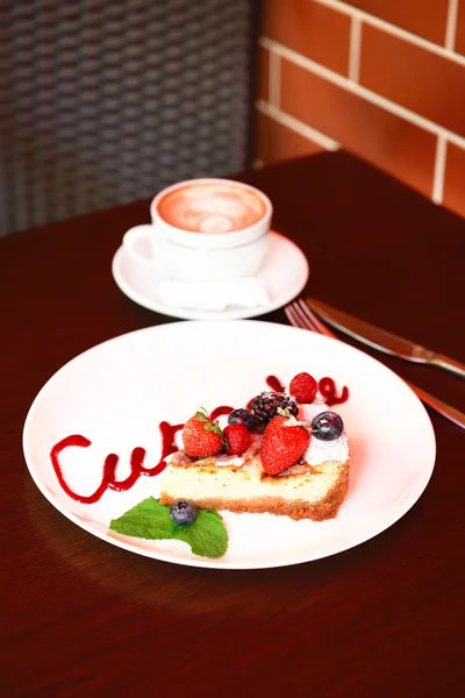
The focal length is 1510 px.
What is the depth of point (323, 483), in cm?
95.0
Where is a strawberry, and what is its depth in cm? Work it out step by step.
Position in the image: (283, 444)
Edge pixels: (269, 474), (292, 425)
Apparent size = sqrt((292 - 269)^2 + (474 - 425)^2) = 54 px
Real size: about 3.4 cm
Depth = focal length * real size / apparent size = 1510 * 3.4 / 54 = 95.1 cm
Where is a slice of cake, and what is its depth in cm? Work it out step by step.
Position in the image: (263, 462)
Edge pixels: (167, 469), (349, 457)
Apparent size = sqrt((349 - 167)^2 + (469 - 457)^2) = 182 px
Real size: about 11.5 cm
Depth = focal length * real size / apparent size = 1510 * 11.5 / 182 = 95.4 cm
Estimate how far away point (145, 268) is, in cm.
120.9
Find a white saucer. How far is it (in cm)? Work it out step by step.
Position in the image: (272, 278)
Edge pixels: (121, 290), (307, 276)
Apparent size = sqrt((307 - 121)^2 + (290 - 276)^2) = 187 px
Real size: about 14.7 cm
Depth = focal length * real size / apparent size = 1510 * 14.7 / 187 = 118.7 cm
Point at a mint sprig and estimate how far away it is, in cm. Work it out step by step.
Position in the image: (166, 528)
Edge pixels: (113, 519), (227, 539)
Apparent size = sqrt((227 - 113)^2 + (539 - 519)^2) = 116 px
Real size: about 7.2 cm
Depth = focal length * real size / apparent size = 1510 * 7.2 / 116 = 93.7 cm
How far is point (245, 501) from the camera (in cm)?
96.0
